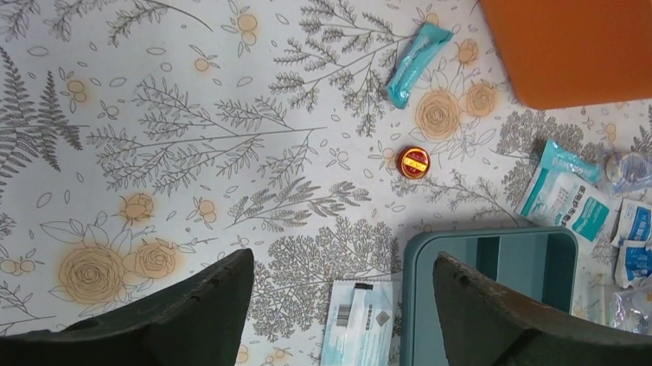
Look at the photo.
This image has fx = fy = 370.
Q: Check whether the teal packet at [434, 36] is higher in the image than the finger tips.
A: yes
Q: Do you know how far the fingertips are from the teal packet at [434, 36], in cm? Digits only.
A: 21.3
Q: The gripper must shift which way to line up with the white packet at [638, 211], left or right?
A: right
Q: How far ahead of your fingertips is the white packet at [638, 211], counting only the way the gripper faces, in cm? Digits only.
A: 15.0
